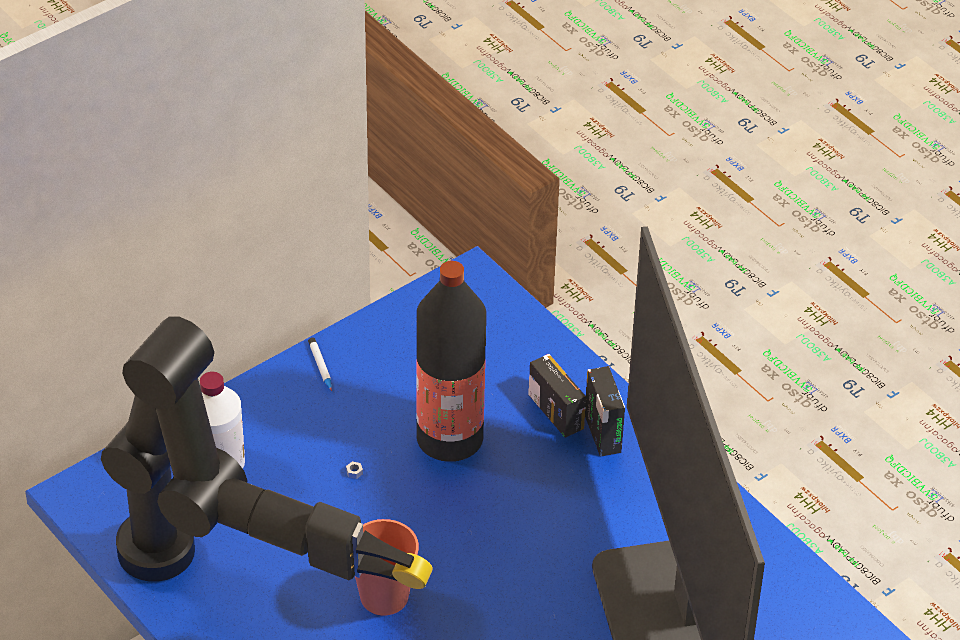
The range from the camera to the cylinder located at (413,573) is 3.18 m.
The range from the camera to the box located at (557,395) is 3.58 m.
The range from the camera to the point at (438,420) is 3.52 m.
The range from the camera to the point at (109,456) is 3.29 m.
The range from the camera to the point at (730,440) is 4.70 m.
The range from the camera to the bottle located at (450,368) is 3.45 m.
